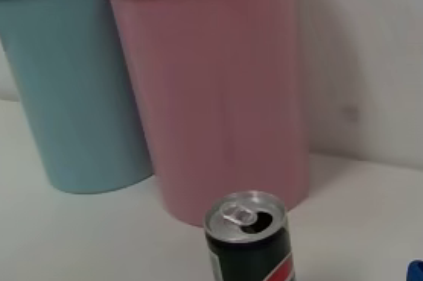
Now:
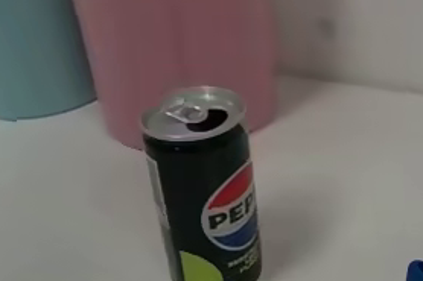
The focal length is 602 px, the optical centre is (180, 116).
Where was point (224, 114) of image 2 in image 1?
[270, 217]
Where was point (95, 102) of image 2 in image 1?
[152, 177]
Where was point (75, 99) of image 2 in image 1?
[134, 175]
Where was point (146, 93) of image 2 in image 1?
[199, 179]
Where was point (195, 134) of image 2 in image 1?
[248, 236]
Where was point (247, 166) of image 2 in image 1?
[288, 257]
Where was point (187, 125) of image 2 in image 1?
[241, 227]
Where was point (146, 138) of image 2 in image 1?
[209, 237]
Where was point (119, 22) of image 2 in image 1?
[177, 123]
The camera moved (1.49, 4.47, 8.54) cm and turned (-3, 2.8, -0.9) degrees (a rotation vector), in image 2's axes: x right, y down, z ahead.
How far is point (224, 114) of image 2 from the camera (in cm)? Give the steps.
In image 1: (270, 217)
Lens distortion: small
Corrected for the turn = (270, 217) rotated by (3, -2.8, 0.9) degrees = (238, 185)
Disparity in y = 185 − 114 = 71 px
Pixels from centre = 185 − 116 = 69 px
Depth = (focal length × move down − pixels from centre × move ahead) ÷ disparity = (602 × 4.47 − 69 × 8.54) ÷ 71 = (2690.94 − 589.26) ÷ 71 = 2101.68 ÷ 71 = 29.6 cm
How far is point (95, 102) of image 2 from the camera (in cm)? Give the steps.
In image 1: (152, 177)
Lens distortion: small
Corrected for the turn = (152, 177) rotated by (3, -2.8, 0.9) degrees = (122, 145)
Disparity in y = 145 − 102 = 43 px
Pixels from centre = 145 − 116 = 29 px
Depth = (focal length × move down − pixels from centre × move ahead) ÷ disparity = (602 × 4.47 − 29 × 8.54) ÷ 43 = (2690.94 − 247.66) ÷ 43 = 2443.28 ÷ 43 = 56.8 cm
